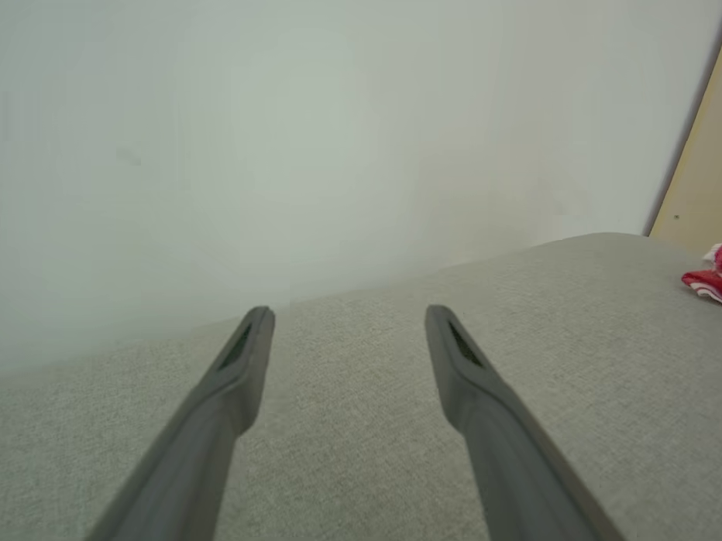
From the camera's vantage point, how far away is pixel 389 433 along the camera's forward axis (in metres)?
0.172

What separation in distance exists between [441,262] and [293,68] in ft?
1.433

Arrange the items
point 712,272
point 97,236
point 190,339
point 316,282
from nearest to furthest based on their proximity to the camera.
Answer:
1. point 190,339
2. point 712,272
3. point 97,236
4. point 316,282

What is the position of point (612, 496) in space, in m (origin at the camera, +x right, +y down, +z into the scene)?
(0.096, 0.086, 0.150)

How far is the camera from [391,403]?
19.0 cm

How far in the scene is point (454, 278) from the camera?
0.363 m

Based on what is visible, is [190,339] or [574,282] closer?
[190,339]

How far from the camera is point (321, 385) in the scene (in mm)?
201

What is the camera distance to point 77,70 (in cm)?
34.0

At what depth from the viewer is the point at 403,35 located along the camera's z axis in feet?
1.712

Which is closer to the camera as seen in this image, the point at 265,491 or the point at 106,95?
the point at 265,491

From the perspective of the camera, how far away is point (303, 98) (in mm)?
476

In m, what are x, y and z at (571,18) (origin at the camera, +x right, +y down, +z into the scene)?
(0.382, -0.458, 0.692)

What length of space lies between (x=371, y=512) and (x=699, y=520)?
0.122 metres

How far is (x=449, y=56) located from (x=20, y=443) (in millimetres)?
647

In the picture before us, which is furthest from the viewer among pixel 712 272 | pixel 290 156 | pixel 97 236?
pixel 290 156

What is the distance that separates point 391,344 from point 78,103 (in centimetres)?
38.0

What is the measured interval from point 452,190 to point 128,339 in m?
0.554

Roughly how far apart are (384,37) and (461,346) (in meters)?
0.532

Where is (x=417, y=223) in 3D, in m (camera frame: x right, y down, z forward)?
(0.096, -0.081, 0.673)

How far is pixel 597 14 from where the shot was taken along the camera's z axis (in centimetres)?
72.2

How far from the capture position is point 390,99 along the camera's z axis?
0.548 metres

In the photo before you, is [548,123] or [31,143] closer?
[31,143]
